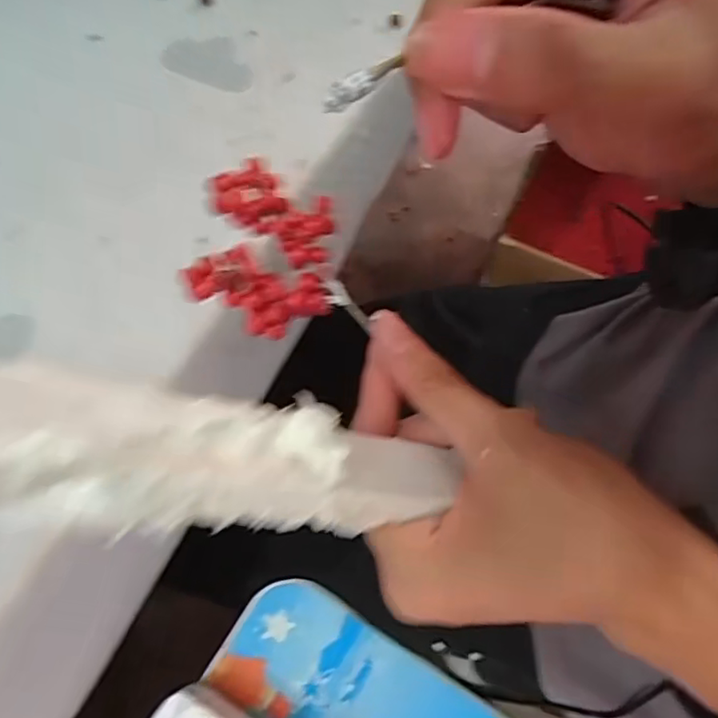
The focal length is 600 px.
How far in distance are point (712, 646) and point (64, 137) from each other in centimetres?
38.0

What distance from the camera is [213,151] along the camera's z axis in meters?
0.329

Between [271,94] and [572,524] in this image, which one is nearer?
[572,524]

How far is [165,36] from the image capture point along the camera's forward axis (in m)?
0.361

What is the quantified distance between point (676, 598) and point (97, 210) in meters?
0.314

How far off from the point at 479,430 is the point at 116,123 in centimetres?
27.7

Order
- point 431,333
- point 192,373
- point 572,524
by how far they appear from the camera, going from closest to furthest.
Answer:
point 572,524
point 192,373
point 431,333

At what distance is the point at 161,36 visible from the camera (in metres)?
0.362

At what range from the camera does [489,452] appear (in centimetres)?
18.7

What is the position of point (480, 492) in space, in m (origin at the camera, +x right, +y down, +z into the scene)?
(0.037, 0.041, 0.183)

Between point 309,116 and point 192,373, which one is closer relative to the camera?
point 192,373

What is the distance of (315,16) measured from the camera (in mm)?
369

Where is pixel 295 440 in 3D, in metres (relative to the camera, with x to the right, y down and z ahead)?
(-0.016, 0.020, 0.150)

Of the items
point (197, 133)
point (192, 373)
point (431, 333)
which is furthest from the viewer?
point (431, 333)

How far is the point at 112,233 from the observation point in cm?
31.5

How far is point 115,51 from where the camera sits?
0.359 m

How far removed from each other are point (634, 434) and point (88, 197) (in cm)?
34.8

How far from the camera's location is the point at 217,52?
358 millimetres

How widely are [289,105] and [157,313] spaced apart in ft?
0.474

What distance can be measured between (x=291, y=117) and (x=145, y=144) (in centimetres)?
8.3

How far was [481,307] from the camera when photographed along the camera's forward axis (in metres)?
0.478

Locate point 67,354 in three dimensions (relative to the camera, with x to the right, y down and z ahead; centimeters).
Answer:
(-14.3, -0.2, 29.5)
